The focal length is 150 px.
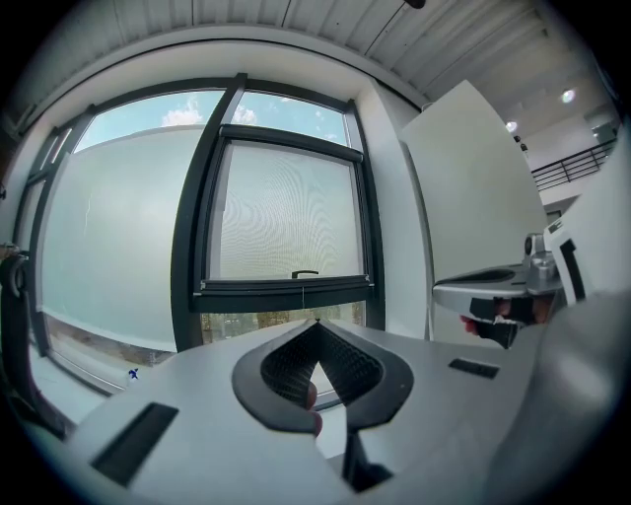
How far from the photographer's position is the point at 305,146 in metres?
0.72

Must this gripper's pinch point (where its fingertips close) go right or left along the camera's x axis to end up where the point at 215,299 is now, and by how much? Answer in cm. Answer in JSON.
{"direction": "left", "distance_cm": 40.1}

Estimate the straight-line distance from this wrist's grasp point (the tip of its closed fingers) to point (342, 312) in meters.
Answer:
0.76

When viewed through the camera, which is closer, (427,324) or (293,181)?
(427,324)

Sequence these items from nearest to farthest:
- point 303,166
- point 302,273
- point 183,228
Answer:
point 183,228
point 302,273
point 303,166

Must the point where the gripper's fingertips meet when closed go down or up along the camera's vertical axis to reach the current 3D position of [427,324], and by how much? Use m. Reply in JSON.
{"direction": "down", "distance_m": 0.249}

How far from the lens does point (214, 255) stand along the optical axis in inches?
22.91

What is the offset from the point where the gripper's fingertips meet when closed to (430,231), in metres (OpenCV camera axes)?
(0.444, -0.129, 0.392)

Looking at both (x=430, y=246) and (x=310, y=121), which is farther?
(x=310, y=121)

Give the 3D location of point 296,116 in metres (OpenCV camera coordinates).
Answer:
(-0.141, -0.960, 0.853)

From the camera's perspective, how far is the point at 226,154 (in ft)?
2.10

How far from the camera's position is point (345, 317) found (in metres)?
0.80

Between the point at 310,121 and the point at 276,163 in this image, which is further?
the point at 310,121

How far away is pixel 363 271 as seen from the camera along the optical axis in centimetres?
79.0

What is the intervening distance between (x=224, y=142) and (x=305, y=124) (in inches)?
22.97

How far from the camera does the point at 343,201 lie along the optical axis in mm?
862

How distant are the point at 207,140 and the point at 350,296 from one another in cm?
103.7

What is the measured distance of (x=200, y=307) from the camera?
18.88 inches

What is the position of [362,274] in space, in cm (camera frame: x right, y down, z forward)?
(25.5, 13.4, 79.3)

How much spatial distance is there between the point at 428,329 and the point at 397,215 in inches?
20.98

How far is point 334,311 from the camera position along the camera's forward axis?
0.78 meters

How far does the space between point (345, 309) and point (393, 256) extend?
391 millimetres

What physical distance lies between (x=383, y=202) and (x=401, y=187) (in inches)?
5.72

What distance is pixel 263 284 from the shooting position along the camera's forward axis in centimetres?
58.3

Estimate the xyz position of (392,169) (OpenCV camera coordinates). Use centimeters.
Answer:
(40.5, -42.9, 67.8)

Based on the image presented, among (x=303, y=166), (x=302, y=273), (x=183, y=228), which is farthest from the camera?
(x=303, y=166)

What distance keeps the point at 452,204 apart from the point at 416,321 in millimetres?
489
